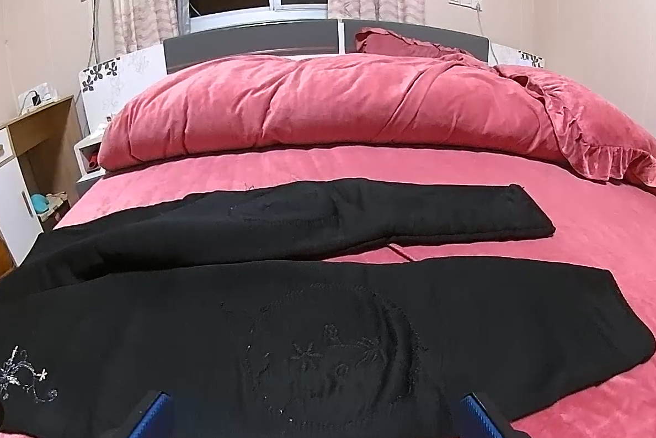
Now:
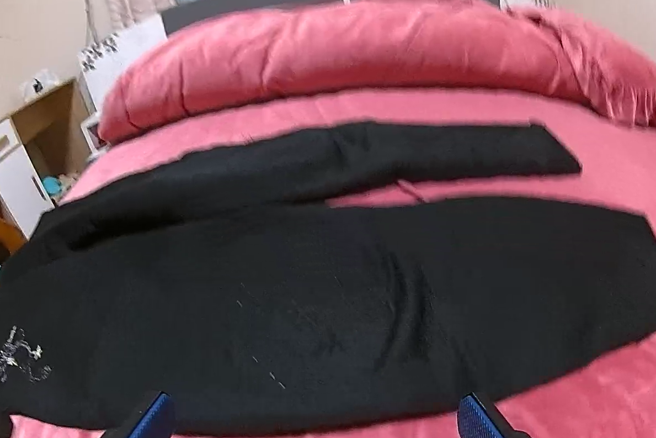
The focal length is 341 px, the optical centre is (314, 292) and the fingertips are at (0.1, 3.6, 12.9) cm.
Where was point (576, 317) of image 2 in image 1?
[541, 365]
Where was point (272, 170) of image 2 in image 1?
[274, 224]
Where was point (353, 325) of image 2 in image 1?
[349, 368]
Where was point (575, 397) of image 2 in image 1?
[539, 433]
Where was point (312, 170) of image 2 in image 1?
[310, 226]
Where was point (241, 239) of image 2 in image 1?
[246, 286]
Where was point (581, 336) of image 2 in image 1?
[544, 383]
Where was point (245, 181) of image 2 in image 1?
[251, 232]
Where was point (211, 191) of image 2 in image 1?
[219, 239]
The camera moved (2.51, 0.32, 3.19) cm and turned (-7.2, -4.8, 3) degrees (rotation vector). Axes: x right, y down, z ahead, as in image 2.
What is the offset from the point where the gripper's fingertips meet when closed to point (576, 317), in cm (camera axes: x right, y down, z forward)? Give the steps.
Same point in image 1: (541, 365)
Lens distortion: too large to triangulate
Depth ≈ 19.5 cm
Right of the camera ≈ 19.2 cm
Down from the camera ≈ 1.8 cm
From the fingertips = (right, down, depth) - fingertips = (19.2, 1.8, 19.5) - (0.1, 3.6, 12.9) = (19.1, -1.8, 6.6) cm
Between the fingers? no
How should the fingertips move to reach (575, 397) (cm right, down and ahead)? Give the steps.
Same point in image 1: (539, 433)
Lens distortion: too large to triangulate
Depth ≈ 16.2 cm
Right of the camera ≈ 16.7 cm
Down from the camera ≈ 6.7 cm
From the fingertips = (right, down, depth) - fingertips = (16.7, 6.7, 16.2) - (0.1, 3.6, 12.9) = (16.6, 3.1, 3.3) cm
Between the fingers? no
